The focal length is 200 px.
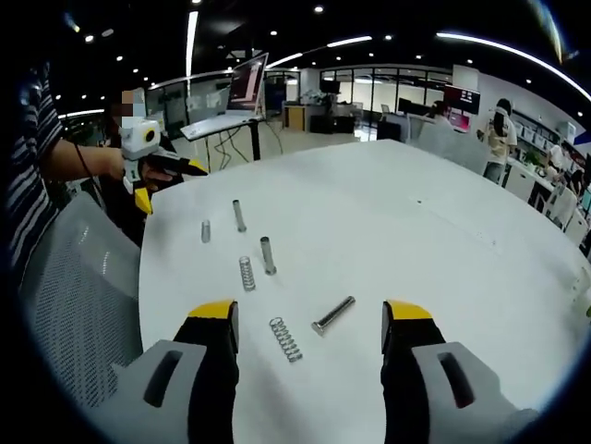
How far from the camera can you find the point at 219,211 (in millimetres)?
398

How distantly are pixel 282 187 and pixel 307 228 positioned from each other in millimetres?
181

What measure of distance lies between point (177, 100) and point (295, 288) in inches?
241.53

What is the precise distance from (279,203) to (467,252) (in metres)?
0.40

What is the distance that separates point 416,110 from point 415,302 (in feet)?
16.24

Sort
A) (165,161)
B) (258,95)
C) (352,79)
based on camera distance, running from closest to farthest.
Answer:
(165,161), (258,95), (352,79)

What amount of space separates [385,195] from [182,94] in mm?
6059

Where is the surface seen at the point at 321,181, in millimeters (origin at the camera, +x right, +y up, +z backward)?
(49, 99, -508)

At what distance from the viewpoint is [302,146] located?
349.0cm

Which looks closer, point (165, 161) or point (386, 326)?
point (386, 326)

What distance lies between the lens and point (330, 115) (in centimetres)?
428.1

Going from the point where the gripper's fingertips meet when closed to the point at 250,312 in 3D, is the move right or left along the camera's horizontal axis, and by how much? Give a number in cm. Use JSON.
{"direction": "left", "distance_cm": 6.7}

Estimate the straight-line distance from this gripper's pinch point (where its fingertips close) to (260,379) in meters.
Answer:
0.11

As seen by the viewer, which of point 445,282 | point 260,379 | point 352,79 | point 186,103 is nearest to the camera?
point 260,379

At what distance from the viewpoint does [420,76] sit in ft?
11.08

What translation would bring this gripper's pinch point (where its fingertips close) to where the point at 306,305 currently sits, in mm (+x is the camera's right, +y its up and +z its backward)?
(0, -42, -94)

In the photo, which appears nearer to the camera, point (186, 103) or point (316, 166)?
point (316, 166)

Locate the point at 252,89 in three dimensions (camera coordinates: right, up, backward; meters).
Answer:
(-0.183, 0.471, -0.581)

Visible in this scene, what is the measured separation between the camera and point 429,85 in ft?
10.97

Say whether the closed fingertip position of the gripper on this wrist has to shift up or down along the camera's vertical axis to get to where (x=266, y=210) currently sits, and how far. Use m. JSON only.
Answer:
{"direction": "up", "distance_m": 0.080}

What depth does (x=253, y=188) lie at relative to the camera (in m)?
0.48

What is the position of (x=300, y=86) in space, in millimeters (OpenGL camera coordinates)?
(-76, 4131, -5093)

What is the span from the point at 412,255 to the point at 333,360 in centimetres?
20.6

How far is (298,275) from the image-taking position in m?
0.26

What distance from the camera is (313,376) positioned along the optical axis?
0.15m

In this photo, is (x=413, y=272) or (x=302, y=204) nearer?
(x=413, y=272)

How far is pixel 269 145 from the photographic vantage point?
350.5cm
